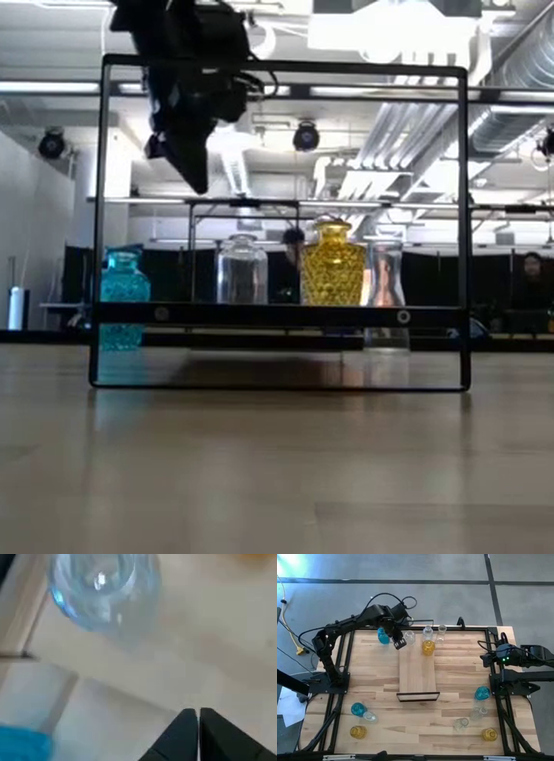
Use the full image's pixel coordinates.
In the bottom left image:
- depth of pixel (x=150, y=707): 28.8cm.
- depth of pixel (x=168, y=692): 24.2cm.
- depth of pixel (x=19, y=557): 29.2cm.
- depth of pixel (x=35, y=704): 29.3cm.
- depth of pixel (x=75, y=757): 29.2cm.
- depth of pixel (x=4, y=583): 29.3cm.
